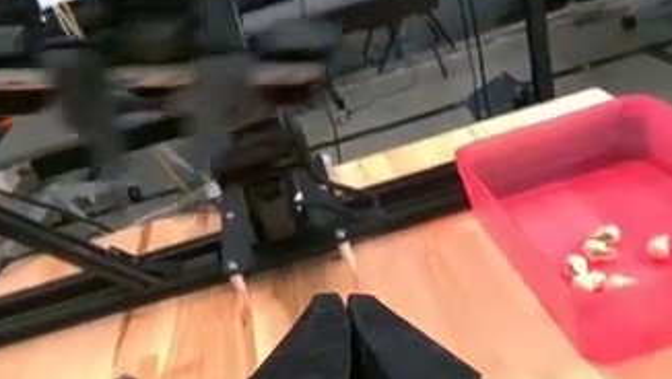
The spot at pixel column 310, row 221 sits 66.7 cm from the camera.
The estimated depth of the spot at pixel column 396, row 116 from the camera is 308.7 cm.
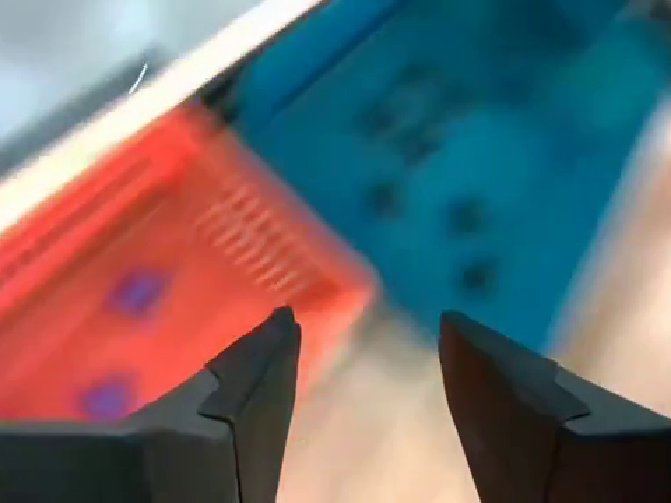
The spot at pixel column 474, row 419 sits 8.3 cm from the camera.
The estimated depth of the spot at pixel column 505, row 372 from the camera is 7.2 cm.
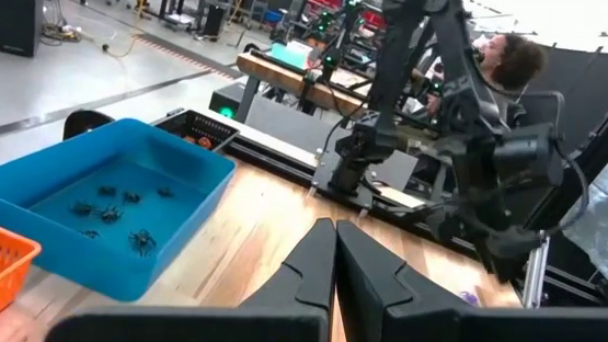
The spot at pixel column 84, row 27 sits 401.1 cm from the camera.
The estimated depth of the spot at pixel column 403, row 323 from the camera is 5.2 cm.
